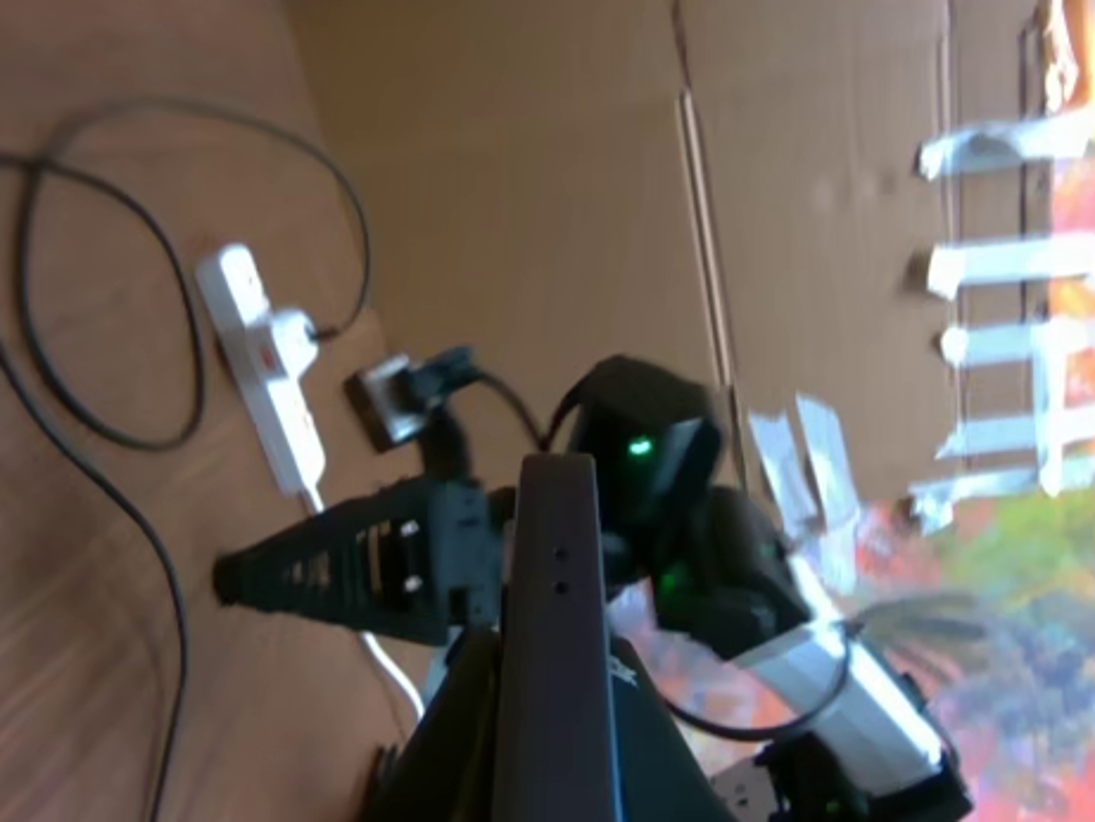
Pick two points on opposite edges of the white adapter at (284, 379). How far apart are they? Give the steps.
Real size ≈ 20.7 cm
Edges: (230, 245), (322, 474)
Size in pixels = √((322 - 230)² + (474 - 245)²) = 247 px
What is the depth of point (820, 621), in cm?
42.5
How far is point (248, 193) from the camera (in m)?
0.700
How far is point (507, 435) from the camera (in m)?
1.070
